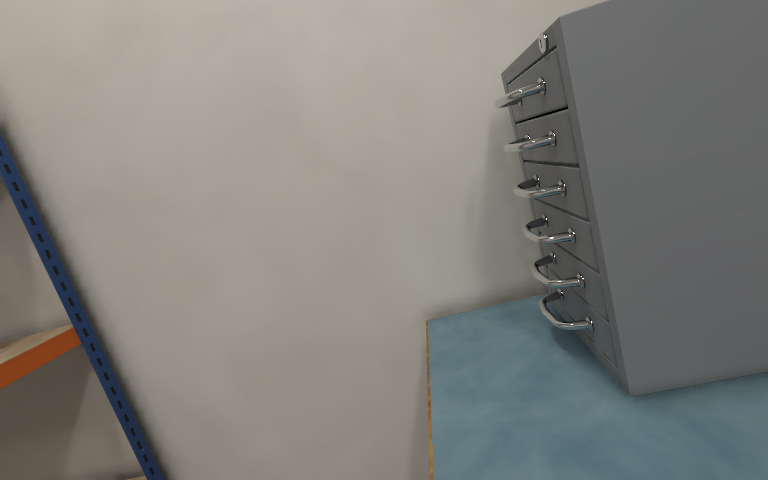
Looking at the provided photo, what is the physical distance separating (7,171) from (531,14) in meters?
1.082

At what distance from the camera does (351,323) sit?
85.2 centimetres

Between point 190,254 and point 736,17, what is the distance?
36.62 inches

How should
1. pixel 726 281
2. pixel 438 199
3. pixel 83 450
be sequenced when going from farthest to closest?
pixel 83 450, pixel 438 199, pixel 726 281

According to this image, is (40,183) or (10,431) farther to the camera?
(10,431)

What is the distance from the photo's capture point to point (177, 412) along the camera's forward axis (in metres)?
0.949

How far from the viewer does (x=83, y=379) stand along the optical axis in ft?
3.130

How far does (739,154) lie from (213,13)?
0.837 meters

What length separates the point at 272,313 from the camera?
86.5 centimetres

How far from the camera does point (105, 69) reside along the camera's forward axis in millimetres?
778

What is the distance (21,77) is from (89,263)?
15.97 inches

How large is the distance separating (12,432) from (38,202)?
25.32 inches

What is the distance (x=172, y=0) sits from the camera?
73.7 centimetres

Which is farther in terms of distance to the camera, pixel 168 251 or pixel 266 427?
pixel 266 427

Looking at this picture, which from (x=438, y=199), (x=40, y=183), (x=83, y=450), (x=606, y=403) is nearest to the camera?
(x=606, y=403)

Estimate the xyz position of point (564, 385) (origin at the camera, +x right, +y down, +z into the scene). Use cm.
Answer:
(23.3, 18.7, 49.7)

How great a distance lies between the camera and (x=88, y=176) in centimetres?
83.3

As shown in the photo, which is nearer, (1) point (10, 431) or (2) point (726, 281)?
(2) point (726, 281)

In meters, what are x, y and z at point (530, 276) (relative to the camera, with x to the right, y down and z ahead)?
(0.300, 0.075, 0.790)

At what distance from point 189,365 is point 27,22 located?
78.8 centimetres

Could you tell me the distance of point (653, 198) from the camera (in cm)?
39.5

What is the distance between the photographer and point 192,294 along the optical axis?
0.873m

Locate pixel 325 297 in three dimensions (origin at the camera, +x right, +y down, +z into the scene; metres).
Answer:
(-0.128, 0.126, 0.844)
